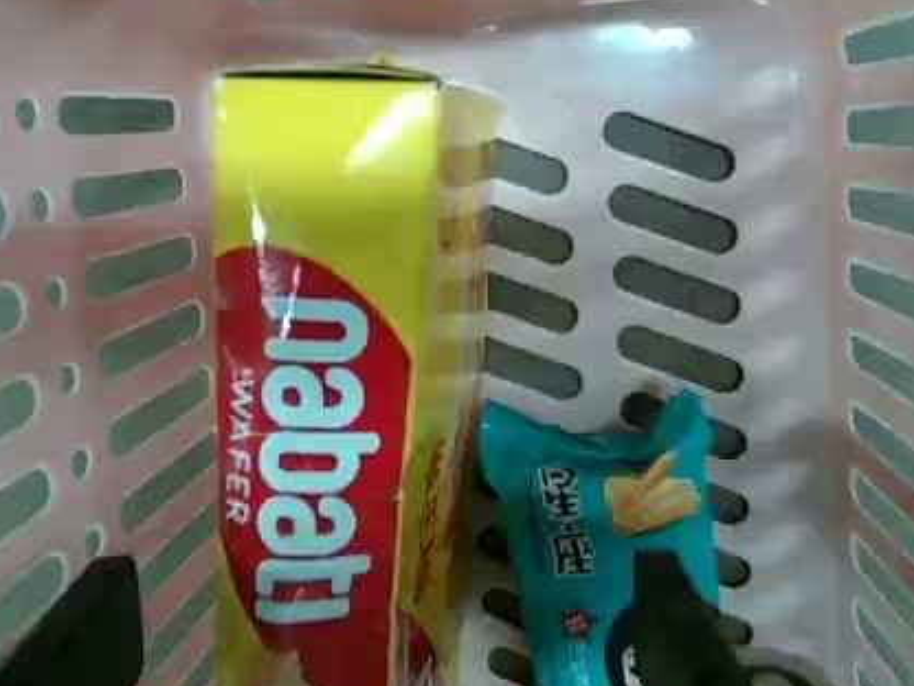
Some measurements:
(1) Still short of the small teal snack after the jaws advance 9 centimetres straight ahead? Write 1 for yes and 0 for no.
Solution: 0
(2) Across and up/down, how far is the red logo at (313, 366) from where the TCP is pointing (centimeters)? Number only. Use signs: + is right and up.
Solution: (-1.1, 4.0)
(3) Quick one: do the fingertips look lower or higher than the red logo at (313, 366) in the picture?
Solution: lower
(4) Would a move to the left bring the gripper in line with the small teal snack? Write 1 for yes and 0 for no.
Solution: 0
